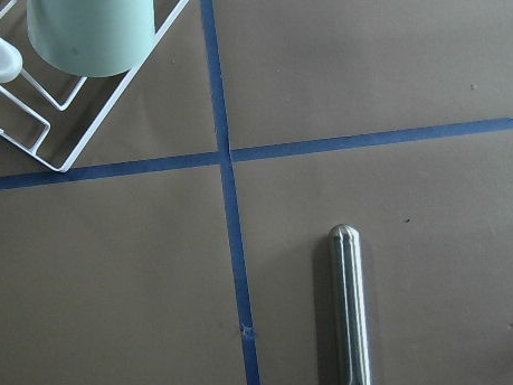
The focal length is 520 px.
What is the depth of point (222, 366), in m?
0.389
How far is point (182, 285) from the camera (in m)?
0.392
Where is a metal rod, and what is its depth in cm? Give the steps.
Location: (351, 318)
Edges: (337, 337), (366, 335)
Size in pixels = sqrt((366 - 337)^2 + (337 - 335)^2) = 29 px
Actual size ≈ 2.1 cm
Depth = focal length * actual size / size in pixels = 520 * 2.1 / 29 = 37.7 cm
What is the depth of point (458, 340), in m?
0.402
